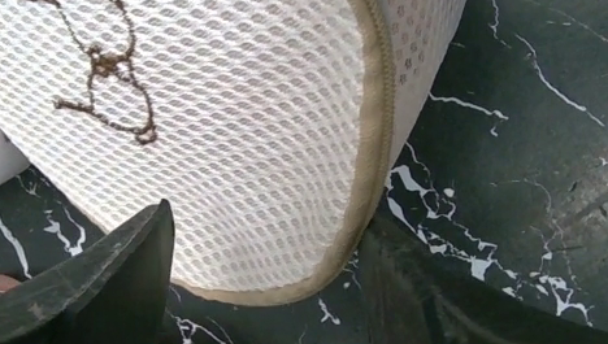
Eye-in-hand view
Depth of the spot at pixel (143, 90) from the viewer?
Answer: 13.9cm.
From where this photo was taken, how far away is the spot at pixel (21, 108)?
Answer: 16.2cm.
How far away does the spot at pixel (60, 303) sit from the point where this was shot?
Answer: 8.3cm.
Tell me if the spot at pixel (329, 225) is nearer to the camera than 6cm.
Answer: Nope.
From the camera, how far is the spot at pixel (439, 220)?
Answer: 27.6cm.
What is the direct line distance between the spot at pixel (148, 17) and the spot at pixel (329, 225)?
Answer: 6.4cm.
